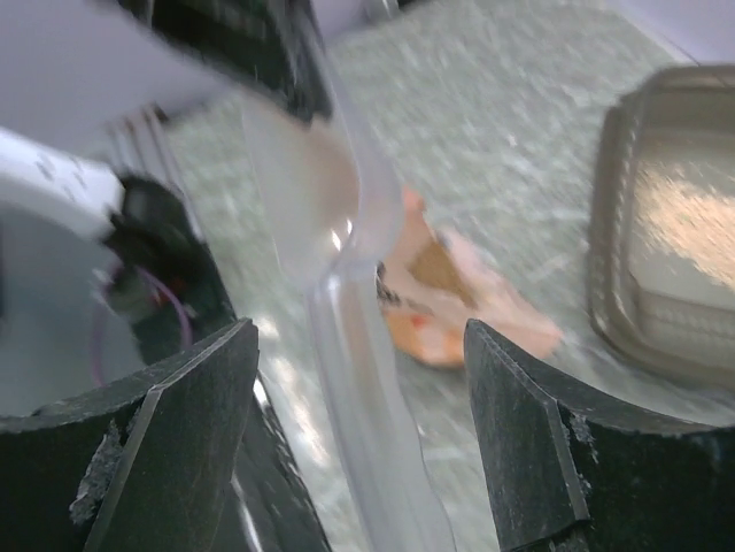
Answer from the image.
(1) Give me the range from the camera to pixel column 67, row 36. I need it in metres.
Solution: 0.600 m
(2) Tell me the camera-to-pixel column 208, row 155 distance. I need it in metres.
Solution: 0.683 m
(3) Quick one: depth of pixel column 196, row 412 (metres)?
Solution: 0.100 m
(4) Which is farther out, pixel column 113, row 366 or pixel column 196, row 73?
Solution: pixel column 196, row 73
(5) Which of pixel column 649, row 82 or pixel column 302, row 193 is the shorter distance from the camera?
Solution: pixel column 302, row 193
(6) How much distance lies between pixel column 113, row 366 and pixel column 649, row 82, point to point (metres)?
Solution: 0.707 m
